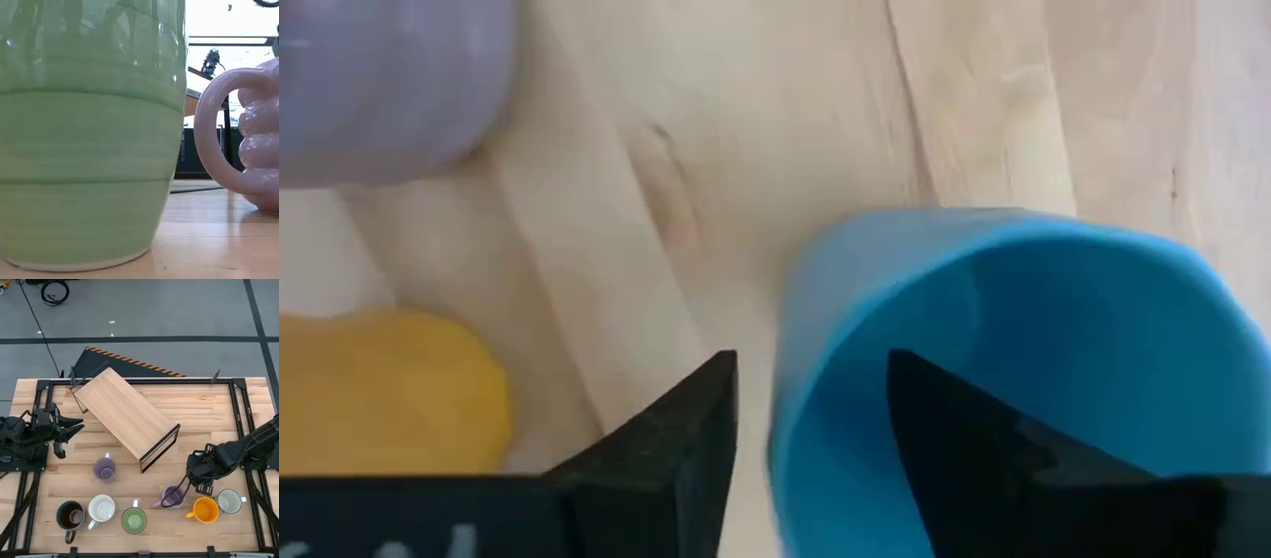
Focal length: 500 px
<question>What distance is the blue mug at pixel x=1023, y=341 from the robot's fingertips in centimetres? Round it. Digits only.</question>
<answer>6</answer>
